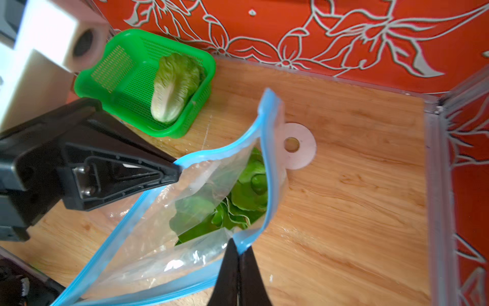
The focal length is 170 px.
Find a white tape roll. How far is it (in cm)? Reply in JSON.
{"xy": [299, 158], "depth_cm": 43.9}
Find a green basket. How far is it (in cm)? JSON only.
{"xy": [118, 82], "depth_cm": 58.8}
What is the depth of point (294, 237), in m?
0.385
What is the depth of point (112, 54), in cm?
54.9
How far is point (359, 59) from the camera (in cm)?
48.6
